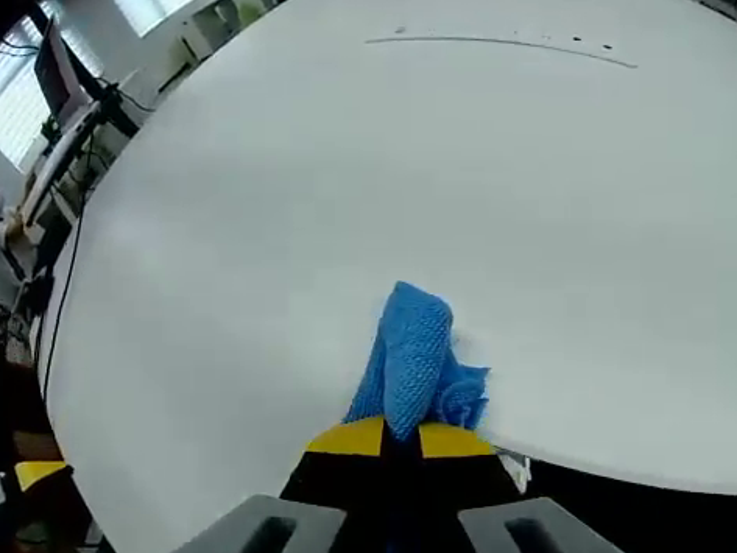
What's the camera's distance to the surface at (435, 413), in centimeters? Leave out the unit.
10.1
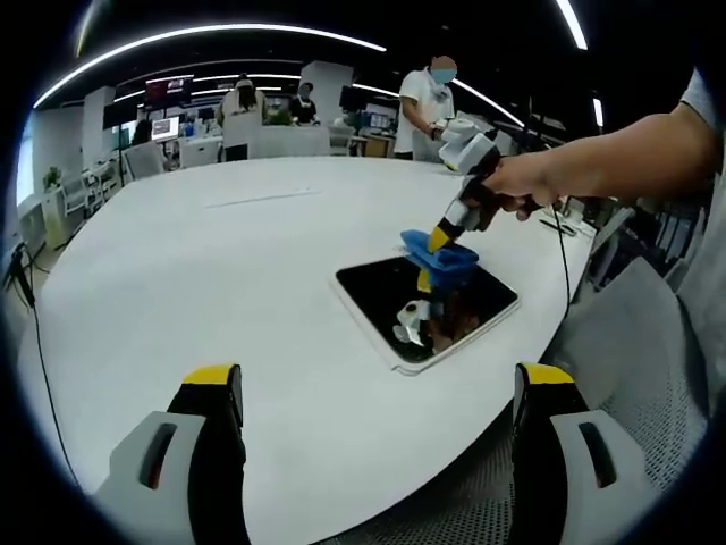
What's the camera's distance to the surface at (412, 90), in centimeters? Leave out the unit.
130.8
